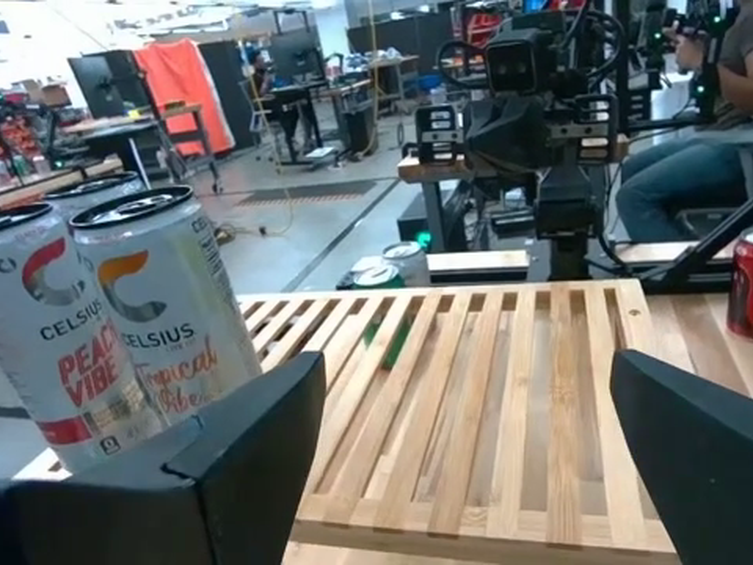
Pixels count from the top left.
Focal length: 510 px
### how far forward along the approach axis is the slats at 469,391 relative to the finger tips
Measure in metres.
0.187 metres.

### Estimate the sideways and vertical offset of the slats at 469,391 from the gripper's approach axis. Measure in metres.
Right: 0.017 metres, down: 0.118 metres.

